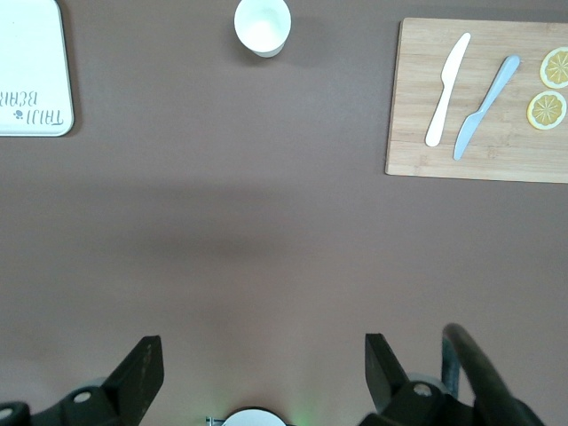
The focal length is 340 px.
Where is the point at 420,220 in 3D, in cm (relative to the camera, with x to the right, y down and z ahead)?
(23.1, 1.1, 59.0)

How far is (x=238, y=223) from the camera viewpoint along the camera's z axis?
60.0cm

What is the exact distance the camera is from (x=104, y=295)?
0.64m

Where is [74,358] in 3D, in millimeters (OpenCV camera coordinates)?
(-412, 281, 663)

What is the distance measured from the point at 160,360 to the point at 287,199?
0.46 m

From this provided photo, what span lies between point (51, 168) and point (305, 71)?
1.516ft

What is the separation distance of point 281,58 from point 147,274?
17.38 inches

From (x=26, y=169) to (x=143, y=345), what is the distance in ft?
2.01

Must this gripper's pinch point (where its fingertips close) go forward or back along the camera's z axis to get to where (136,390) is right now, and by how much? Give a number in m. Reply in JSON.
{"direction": "back", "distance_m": 0.041}

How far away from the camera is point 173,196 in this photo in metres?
0.59

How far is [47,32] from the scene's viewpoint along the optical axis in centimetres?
53.9

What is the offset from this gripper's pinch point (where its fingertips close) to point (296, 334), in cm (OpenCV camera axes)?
(3.1, 16.4, 47.7)

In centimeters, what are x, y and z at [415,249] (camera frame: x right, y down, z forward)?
(22.7, 6.2, 60.1)

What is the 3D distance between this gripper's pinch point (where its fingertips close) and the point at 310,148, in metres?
0.44

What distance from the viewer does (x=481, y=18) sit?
0.52 metres

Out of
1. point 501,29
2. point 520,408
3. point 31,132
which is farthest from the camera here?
point 31,132

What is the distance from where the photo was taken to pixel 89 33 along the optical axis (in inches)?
21.30

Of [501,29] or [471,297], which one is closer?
[501,29]

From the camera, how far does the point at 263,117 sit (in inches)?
22.14

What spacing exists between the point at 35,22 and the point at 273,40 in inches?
14.91

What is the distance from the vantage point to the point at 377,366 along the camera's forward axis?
0.13m

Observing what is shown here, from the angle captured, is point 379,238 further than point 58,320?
No

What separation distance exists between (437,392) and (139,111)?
589 mm

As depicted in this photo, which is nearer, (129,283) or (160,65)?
(160,65)

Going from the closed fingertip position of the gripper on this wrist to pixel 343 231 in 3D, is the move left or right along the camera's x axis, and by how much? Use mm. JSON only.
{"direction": "right", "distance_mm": 110}

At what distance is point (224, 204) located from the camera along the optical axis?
0.59 m

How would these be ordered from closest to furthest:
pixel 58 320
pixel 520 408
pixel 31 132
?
pixel 520 408, pixel 31 132, pixel 58 320
